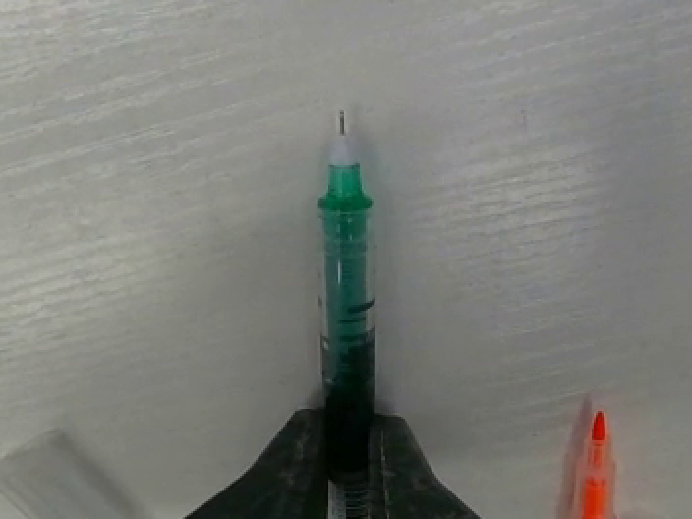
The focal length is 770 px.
How far is point (154, 158) away from point (637, 311) (centimeters)? Format: JSON -> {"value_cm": 9.0}
Range to point (645, 289) (centimeters)? Format: JSON -> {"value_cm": 13.8}
what depth is point (173, 227) at
(in centimeters) Format: JSON -> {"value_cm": 13.3}
Can you tell if point (79, 158) is more than 20 centimeters away from the camera? Format: JSON -> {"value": false}
Using depth, how far is point (173, 227) from point (356, 502) (centimeters)? Format: JSON -> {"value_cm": 6.4}
Estimate how far from the lens point (154, 158) is. (in centimeters) Format: JSON -> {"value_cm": 12.9}
Estimate depth: point (356, 502). (in centimeters) Format: JSON -> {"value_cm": 14.8}
